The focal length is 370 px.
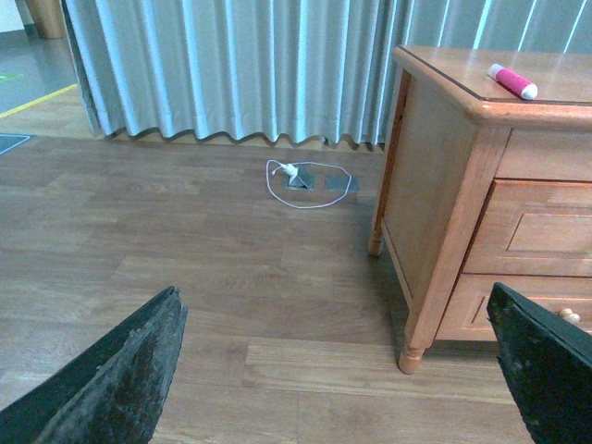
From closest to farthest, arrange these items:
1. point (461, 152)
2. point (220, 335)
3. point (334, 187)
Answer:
point (461, 152) < point (220, 335) < point (334, 187)

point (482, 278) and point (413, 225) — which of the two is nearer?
point (482, 278)

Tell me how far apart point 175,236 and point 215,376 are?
0.487 metres

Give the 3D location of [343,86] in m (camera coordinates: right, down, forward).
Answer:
(0.193, -0.568, 1.482)

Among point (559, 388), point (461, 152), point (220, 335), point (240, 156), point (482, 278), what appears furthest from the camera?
point (240, 156)

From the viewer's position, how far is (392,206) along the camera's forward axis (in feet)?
2.729

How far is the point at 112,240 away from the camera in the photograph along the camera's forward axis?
1.027 meters

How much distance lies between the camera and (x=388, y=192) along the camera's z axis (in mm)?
875

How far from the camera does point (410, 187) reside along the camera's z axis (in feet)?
2.241

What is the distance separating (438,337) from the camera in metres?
0.621

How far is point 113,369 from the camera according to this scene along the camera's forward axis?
6.8 cm

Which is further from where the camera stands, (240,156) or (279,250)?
(240,156)

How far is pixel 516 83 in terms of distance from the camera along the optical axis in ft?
1.358

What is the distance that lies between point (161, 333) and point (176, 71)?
1.581 metres

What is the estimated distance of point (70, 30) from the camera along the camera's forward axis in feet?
4.463

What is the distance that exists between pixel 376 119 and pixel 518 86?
1177 millimetres

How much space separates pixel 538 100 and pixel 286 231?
2.530 ft

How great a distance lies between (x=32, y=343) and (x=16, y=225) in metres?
0.500

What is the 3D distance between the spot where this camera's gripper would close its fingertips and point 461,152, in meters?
0.417

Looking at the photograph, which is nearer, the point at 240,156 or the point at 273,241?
the point at 273,241

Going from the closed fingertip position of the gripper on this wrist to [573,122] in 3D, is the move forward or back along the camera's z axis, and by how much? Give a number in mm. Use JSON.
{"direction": "forward", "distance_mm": 291}

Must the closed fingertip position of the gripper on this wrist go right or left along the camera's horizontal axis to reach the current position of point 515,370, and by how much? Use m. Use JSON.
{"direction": "right", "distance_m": 0.043}

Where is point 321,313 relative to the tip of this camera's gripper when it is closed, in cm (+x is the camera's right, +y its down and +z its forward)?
(4.9, 17.1, 72.7)

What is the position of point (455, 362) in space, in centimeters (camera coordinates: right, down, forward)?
(31.4, 26.5, 72.1)

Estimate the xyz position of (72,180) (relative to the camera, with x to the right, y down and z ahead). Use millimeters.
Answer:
(-792, -166, 1300)

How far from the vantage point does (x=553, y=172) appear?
1.453ft

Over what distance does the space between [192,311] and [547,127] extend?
72.2 cm
